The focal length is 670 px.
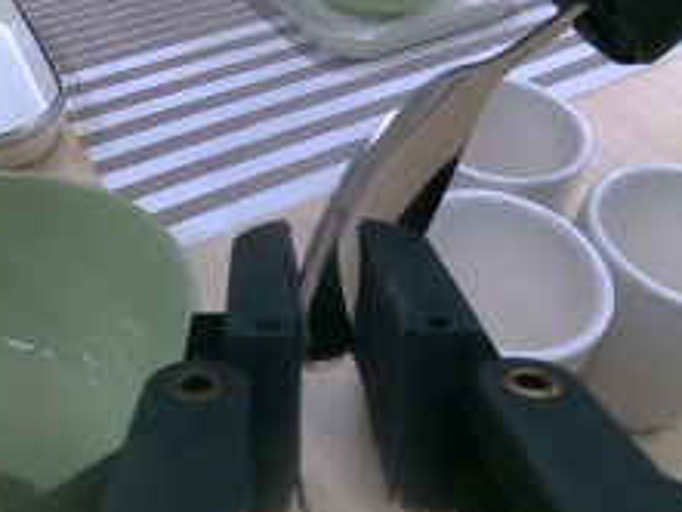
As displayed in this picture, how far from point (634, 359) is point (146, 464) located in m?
0.184

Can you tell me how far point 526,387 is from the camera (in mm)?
75

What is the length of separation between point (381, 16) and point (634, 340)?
10.50 inches

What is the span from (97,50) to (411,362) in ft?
1.155

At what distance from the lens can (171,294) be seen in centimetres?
16.3

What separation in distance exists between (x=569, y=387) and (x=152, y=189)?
253mm

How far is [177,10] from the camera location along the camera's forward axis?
40.6 centimetres

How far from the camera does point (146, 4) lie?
0.410 meters

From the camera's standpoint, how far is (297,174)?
312 mm

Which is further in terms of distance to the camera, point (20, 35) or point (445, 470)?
point (20, 35)

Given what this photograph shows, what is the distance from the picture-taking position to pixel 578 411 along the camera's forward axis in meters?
0.068

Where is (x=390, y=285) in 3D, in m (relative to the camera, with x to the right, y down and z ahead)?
(0.006, 0.004, 0.089)

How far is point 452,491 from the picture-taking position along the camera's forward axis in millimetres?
82

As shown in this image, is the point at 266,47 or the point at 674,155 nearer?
the point at 674,155

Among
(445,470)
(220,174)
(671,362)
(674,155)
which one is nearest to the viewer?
(445,470)

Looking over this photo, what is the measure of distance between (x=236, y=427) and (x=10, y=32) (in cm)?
37.5

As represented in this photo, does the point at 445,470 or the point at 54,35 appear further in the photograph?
the point at 54,35

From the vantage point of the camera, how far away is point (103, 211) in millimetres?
178

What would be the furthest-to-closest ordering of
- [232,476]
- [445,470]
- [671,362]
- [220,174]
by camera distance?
[220,174]
[671,362]
[445,470]
[232,476]

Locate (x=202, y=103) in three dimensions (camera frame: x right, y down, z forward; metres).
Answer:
(-0.073, -0.080, 0.344)

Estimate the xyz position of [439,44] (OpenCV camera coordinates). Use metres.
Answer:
(0.057, -0.125, 0.400)

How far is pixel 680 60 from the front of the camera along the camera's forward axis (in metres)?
0.410

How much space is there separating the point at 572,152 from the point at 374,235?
156 mm
